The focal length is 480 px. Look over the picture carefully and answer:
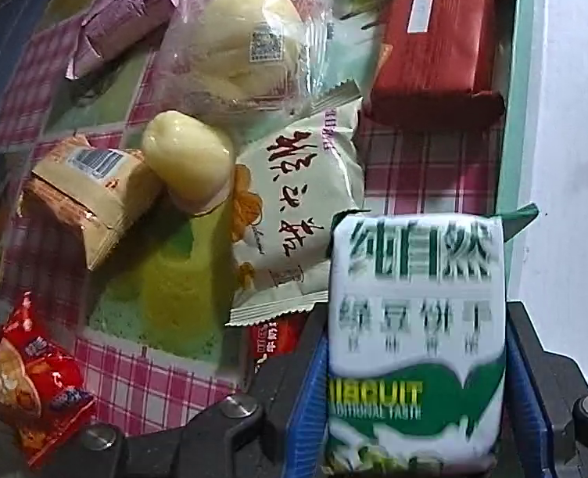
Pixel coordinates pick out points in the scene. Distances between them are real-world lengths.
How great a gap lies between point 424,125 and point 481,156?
0.024 meters

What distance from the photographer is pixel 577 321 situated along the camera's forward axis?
0.436 ft

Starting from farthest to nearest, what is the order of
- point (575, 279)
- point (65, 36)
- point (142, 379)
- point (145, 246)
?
point (65, 36)
point (145, 246)
point (142, 379)
point (575, 279)

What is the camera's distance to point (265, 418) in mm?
84

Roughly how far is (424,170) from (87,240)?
0.518 feet

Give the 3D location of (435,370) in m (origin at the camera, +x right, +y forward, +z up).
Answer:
(0.029, 0.096, -0.028)

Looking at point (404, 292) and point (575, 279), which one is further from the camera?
point (575, 279)

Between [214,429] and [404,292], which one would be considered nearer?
[214,429]

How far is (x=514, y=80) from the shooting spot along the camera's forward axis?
135mm

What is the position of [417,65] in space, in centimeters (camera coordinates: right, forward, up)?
(4.4, 16.2, 6.3)

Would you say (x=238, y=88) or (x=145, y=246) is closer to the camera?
(x=238, y=88)

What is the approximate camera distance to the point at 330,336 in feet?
0.345

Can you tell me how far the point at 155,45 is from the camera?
294 mm

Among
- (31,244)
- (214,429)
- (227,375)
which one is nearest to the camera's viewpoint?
(214,429)

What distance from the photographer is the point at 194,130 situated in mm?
209

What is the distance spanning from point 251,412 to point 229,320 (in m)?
0.122

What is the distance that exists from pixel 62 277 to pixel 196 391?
131 millimetres

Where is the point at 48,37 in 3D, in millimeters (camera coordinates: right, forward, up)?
(-256, 405, 184)

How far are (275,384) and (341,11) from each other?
0.629 feet

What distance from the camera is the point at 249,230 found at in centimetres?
18.7

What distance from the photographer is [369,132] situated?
0.194 m

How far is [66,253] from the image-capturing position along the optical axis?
28.0 centimetres

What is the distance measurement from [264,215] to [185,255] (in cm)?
6.1
